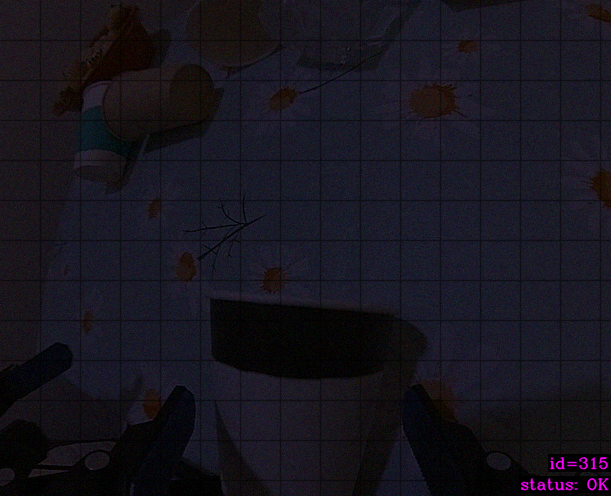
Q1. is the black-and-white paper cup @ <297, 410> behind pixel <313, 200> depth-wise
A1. no

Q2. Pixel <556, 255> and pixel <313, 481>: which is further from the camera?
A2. Pixel <556, 255>, I'd say.

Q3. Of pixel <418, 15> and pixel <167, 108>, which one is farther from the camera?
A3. Pixel <167, 108>, it's more distant.

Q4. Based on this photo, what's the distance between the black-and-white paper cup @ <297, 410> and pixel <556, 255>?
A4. Around 4.8 in.

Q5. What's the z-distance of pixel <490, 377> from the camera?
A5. Depth: 4.8 in.

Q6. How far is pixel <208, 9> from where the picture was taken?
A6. 8.4 in or so.

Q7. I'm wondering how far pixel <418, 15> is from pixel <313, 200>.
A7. Just about 6.3 in.

